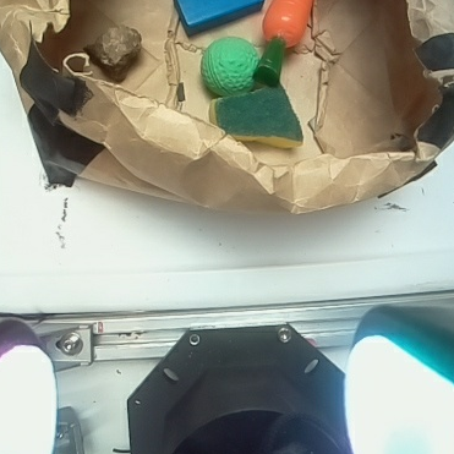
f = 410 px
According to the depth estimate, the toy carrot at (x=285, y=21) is 27.0 centimeters from the camera.
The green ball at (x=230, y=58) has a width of 3.7 centimeters.
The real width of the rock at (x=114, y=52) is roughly 3.6 centimeters.
